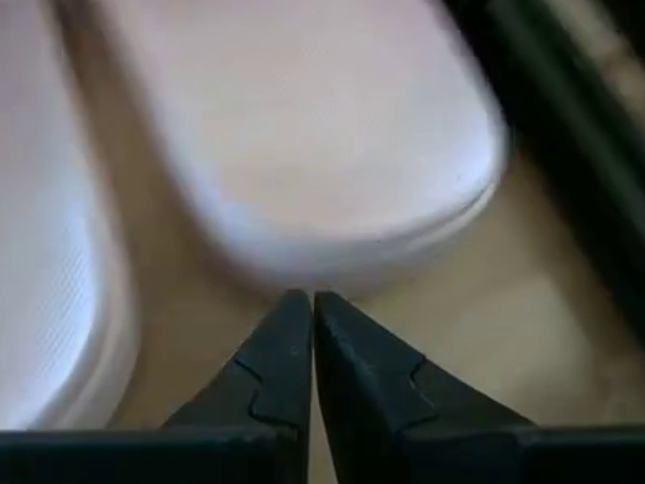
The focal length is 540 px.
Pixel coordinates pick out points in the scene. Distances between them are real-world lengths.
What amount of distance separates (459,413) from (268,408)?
21 mm

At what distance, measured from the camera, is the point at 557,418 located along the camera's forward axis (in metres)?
0.164

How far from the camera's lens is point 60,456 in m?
0.033

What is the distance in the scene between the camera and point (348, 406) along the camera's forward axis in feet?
0.263

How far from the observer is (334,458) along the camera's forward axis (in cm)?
9.0

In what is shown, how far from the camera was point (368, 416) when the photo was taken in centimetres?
7.2

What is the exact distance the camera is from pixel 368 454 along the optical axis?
2.86 inches

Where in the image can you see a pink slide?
[291,107]

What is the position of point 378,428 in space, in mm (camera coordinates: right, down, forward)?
(7, 23, 68)

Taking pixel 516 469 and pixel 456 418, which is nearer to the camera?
pixel 516 469

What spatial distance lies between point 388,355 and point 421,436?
2.0 centimetres

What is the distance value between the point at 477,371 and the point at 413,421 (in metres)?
0.111

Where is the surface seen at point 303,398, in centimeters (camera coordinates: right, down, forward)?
(-0.2, 1.9, 6.5)

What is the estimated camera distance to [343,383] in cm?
8.2

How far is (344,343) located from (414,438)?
1.01 inches

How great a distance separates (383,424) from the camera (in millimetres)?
66
